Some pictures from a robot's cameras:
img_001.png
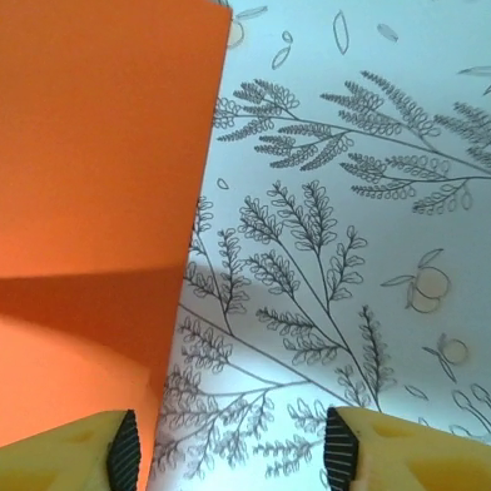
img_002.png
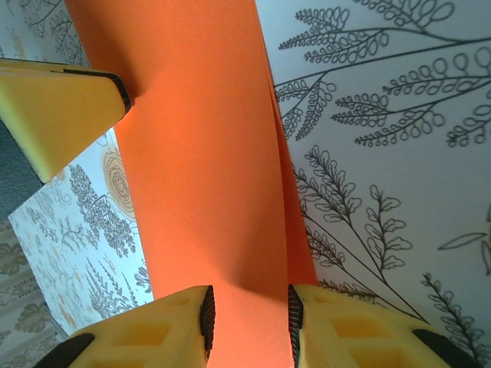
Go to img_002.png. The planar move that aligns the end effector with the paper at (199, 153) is 1.8 cm to the left and 3.6 cm up.
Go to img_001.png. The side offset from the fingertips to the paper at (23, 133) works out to 5.7 cm to the left.
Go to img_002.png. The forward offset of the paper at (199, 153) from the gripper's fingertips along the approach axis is 3.4 cm.
